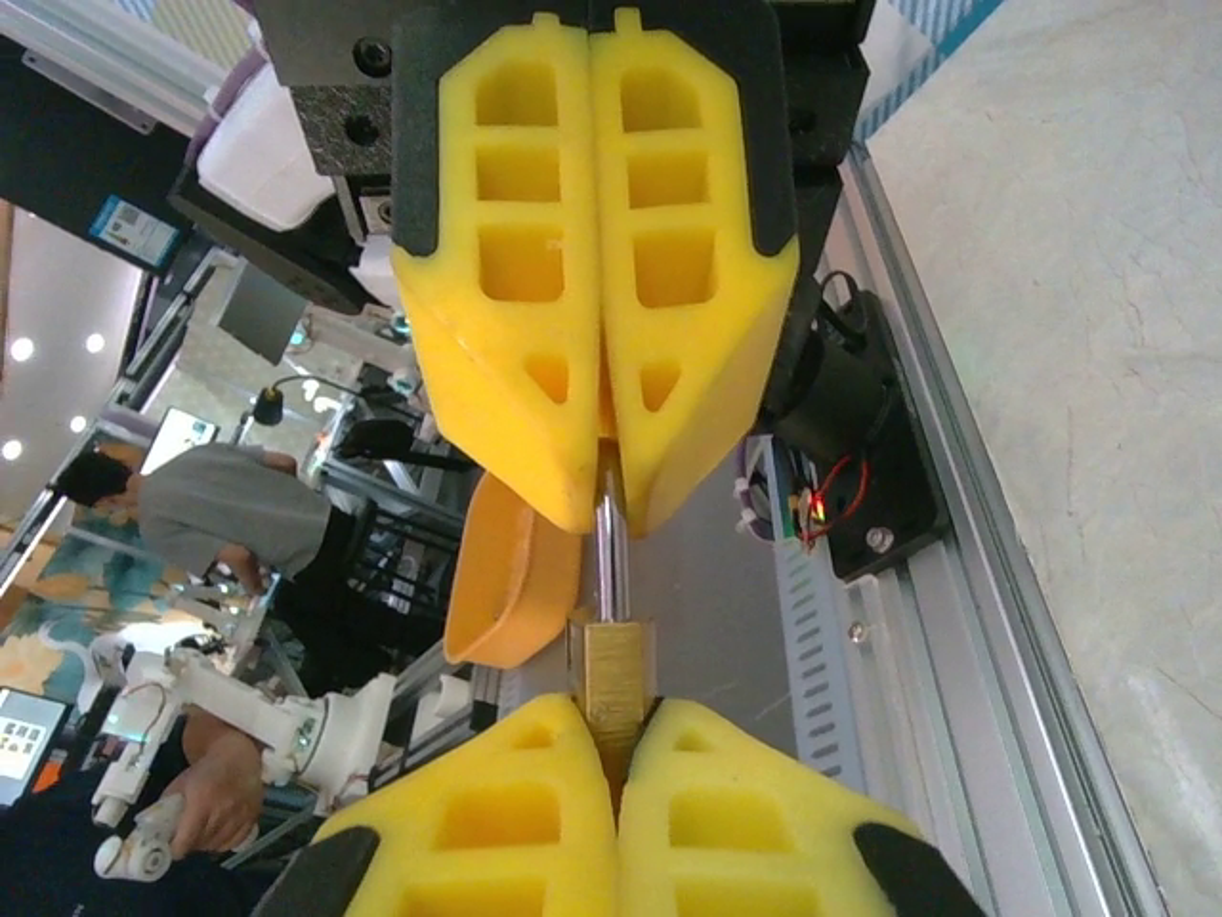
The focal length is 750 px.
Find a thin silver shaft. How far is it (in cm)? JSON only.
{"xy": [608, 520], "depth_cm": 8.8}
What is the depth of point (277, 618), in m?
2.916
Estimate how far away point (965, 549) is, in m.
0.357
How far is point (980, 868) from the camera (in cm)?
28.9
